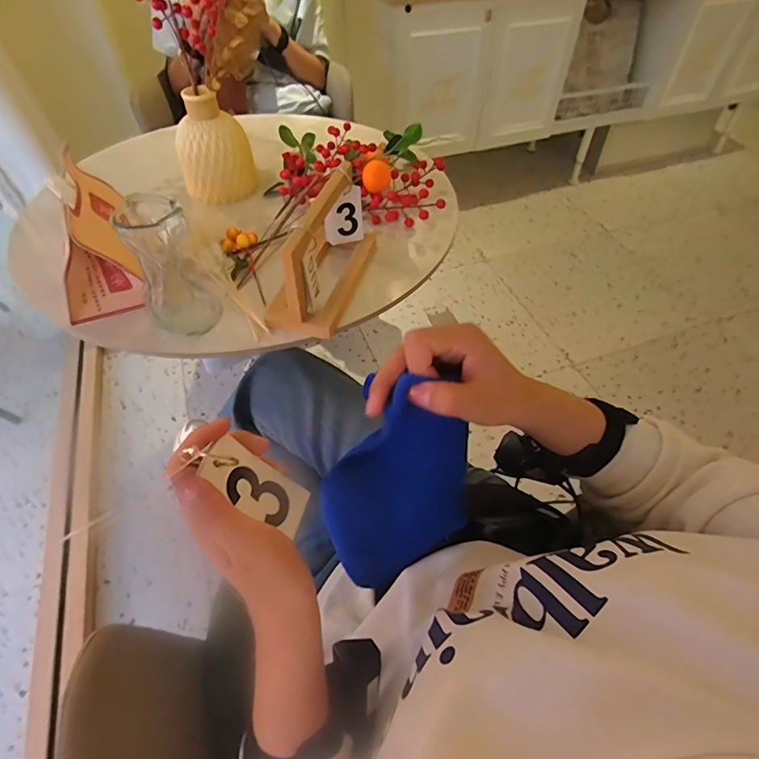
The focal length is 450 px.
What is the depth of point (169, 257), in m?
0.475
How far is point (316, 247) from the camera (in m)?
0.518
